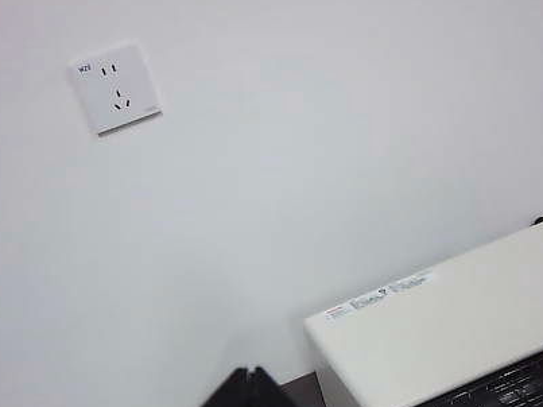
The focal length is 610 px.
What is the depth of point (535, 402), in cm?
74.0
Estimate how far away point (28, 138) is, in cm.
75.6
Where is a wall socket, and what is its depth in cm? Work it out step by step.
Pixel: (113, 85)
Edge pixels: (81, 100), (149, 75)
Apparent size = sqrt((149 - 81)**2 + (100 - 75)**2) = 72 px
Physical size ~ 8.9 cm
Distance from the camera = focal length * physical size / apparent size = 610 * 8.9 / 72 = 75.4 cm
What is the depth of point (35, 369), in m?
0.87
